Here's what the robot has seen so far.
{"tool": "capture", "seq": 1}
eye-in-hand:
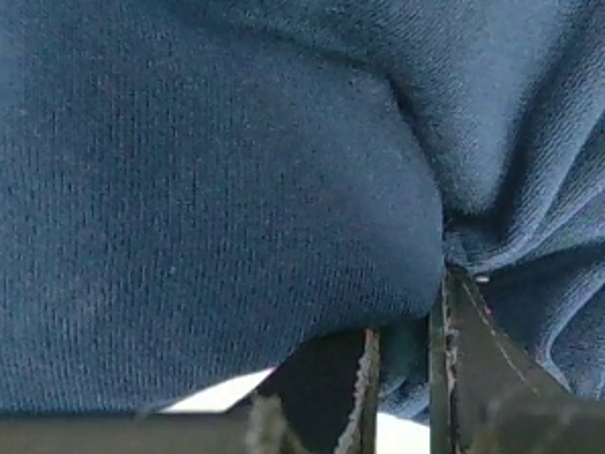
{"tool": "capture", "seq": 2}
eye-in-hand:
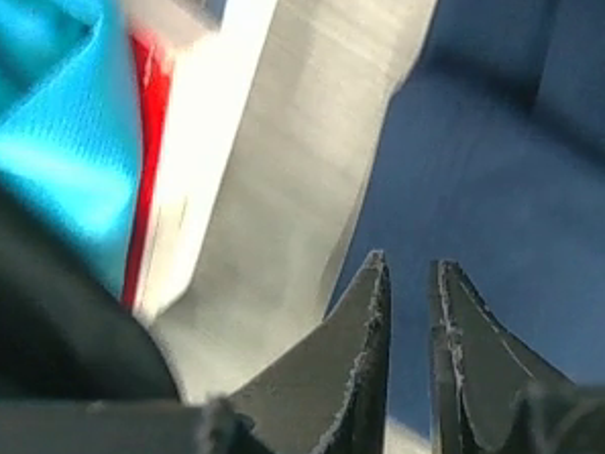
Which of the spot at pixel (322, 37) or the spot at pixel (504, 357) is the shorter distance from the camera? the spot at pixel (504, 357)
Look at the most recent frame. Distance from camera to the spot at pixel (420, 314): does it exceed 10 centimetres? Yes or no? yes
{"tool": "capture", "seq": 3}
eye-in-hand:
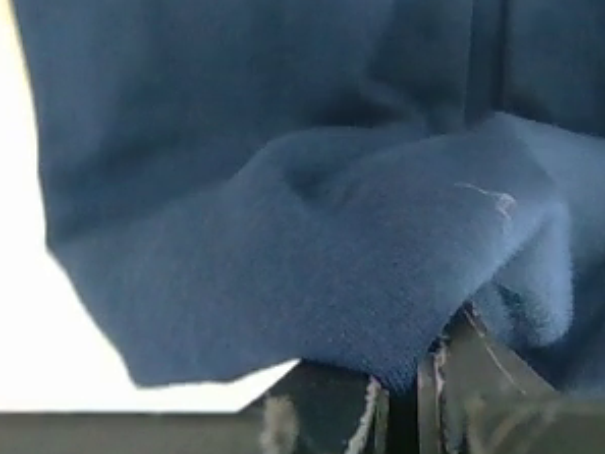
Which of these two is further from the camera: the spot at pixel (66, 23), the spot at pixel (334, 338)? the spot at pixel (66, 23)
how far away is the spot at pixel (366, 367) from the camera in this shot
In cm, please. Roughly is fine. ~9 centimetres
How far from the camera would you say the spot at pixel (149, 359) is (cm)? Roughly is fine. ~19 centimetres
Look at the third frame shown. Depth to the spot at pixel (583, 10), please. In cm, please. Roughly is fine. ~22 centimetres
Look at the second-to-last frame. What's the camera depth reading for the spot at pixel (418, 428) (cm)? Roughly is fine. ~27 centimetres
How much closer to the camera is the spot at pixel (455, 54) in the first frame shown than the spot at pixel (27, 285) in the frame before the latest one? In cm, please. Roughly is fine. 8 centimetres
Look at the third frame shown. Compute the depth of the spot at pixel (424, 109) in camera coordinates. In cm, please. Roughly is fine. ~22 centimetres
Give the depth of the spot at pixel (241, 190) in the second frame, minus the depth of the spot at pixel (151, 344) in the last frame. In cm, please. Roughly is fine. 7 centimetres
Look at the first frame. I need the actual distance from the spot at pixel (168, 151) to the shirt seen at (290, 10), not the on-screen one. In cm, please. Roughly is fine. ~3 centimetres
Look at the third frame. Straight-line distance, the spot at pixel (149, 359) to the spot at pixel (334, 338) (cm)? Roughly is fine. ~9 centimetres
